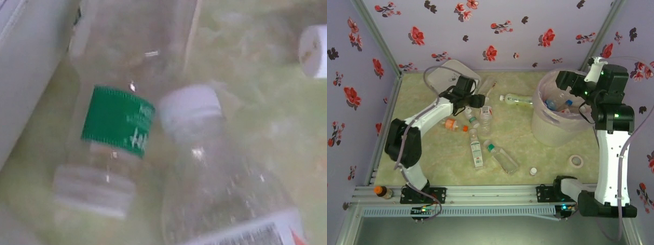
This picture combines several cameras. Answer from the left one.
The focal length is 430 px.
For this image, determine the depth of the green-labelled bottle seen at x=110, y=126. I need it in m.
0.199

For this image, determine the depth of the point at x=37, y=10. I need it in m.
0.190

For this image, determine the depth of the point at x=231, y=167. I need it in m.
0.198

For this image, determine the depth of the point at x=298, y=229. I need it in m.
0.183

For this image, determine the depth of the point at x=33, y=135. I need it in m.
0.242

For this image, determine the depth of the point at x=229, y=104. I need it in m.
0.260

